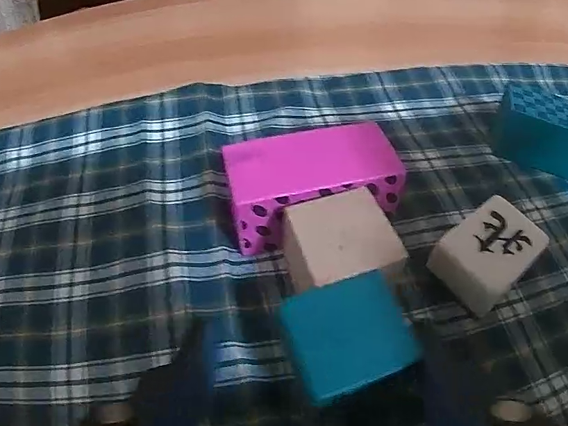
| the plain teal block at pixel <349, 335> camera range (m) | 0.10 |
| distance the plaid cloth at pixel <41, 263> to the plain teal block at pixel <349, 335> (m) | 0.12 |
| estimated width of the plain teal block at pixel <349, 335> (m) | 0.03 |
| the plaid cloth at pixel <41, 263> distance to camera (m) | 0.14 |
